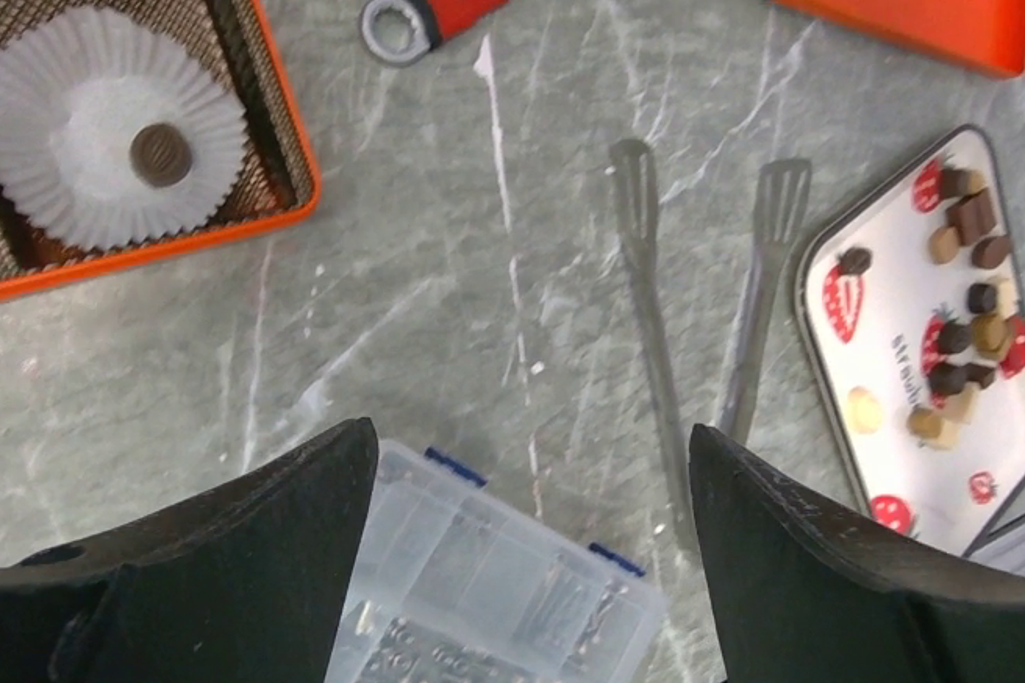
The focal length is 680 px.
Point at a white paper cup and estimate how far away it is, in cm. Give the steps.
Location: (67, 97)
Opposite edges: (27, 217), (185, 48)
Apparent span = √((185 − 27)² + (217 − 48)²) = 231 px
Physical span ≈ 8.4 cm
Distance from the camera = focal length × physical span ÷ apparent span = 680 × 8.4 ÷ 231 = 24.7 cm
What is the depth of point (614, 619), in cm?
37.2
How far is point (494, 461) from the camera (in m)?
0.373
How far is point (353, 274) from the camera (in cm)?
32.4
